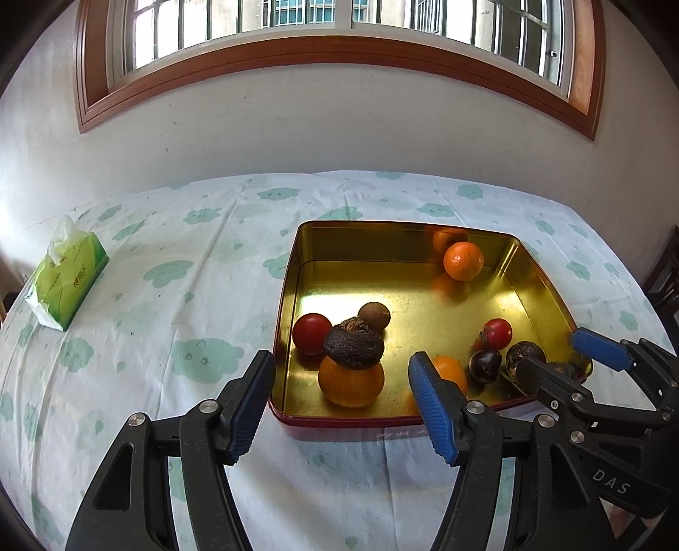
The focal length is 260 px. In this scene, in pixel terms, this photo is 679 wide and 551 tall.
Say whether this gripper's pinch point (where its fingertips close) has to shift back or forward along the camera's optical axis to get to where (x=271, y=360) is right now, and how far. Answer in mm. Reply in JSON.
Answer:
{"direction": "back", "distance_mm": 20}

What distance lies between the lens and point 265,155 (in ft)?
1.726

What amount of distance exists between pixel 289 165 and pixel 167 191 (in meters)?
0.278

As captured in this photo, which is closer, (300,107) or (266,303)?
(266,303)

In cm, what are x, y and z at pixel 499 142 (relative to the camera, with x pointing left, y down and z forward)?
(-39.6, -36.3, 49.2)

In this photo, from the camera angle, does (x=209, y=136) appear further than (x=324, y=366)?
Yes

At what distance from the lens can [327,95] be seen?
1.441 ft

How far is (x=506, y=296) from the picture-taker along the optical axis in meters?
0.243

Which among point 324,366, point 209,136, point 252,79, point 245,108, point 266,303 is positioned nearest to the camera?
point 324,366

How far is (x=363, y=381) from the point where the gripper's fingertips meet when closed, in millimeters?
30

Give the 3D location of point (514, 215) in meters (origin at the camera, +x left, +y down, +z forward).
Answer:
(-0.313, -0.128, 0.385)

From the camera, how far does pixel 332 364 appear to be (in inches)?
6.07

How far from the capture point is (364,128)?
1.618 ft

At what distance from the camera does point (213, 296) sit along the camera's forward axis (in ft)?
0.756

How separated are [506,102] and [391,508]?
0.751 m

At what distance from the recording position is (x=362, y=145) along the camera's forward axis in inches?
20.48

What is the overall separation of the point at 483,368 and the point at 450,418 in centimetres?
12.1

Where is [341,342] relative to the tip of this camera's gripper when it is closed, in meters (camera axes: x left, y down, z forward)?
(0.000, -0.004, 0.009)

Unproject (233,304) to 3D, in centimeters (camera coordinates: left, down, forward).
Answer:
(10.0, 1.6, 22.5)

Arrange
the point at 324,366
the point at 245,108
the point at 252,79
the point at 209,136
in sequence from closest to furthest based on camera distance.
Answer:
the point at 324,366, the point at 252,79, the point at 245,108, the point at 209,136

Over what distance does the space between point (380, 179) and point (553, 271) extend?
0.317 metres

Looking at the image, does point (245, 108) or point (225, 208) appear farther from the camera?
point (245, 108)

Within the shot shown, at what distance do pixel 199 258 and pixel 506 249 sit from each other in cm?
35.1

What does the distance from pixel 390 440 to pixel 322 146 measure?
56.0 cm

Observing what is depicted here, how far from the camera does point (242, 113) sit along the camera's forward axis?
0.452 m

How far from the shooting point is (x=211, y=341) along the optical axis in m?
0.197

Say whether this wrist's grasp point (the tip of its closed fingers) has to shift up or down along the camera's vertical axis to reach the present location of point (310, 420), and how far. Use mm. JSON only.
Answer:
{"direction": "down", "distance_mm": 29}
